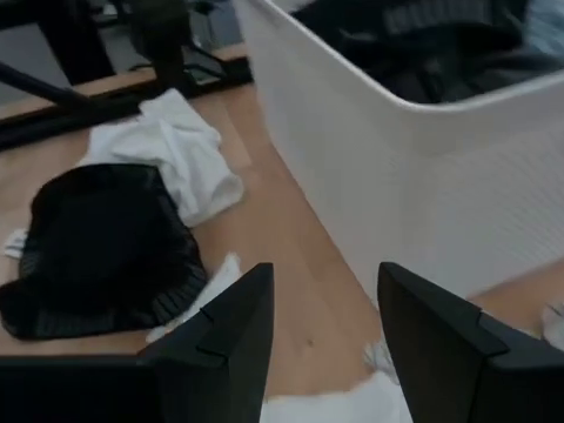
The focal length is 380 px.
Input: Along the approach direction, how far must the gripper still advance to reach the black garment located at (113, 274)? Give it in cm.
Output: 22.1 cm.
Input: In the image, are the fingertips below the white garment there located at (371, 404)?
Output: No.
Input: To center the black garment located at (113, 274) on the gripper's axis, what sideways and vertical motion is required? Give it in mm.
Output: Left by 181 mm; down by 124 mm.
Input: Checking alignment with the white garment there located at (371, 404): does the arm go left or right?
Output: Right.
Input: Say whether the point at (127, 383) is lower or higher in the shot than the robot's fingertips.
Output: Lower.
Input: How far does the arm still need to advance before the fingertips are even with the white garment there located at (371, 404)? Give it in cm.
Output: 10.3 cm.
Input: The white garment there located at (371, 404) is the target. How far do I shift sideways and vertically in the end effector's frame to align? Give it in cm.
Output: Right by 4.4 cm; down by 15.9 cm.
